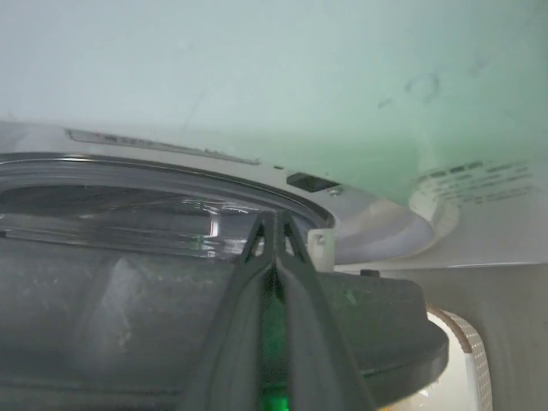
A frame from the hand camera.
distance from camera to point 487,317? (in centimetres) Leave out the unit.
45.3
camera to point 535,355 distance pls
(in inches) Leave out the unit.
15.9
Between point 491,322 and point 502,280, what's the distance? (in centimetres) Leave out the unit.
7.0
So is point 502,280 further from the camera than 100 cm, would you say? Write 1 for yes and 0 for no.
0
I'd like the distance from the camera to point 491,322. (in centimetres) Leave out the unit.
44.7
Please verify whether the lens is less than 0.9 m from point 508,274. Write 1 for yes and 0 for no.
1
